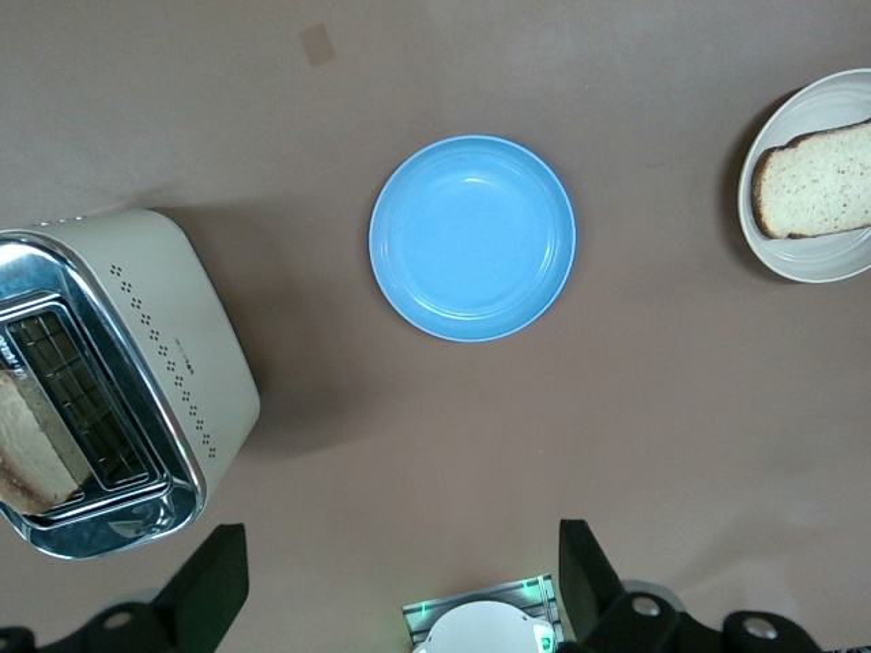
Q: Taking the blue plate at x=472, y=221 as the fixed target, in which direction, right or left, must the toaster travel within the frame?
a. right b. left
A: a
Q: Direction in the image for moving the blue plate at x=472, y=221 to the toaster? Select up or down.
a. down b. up
A: a
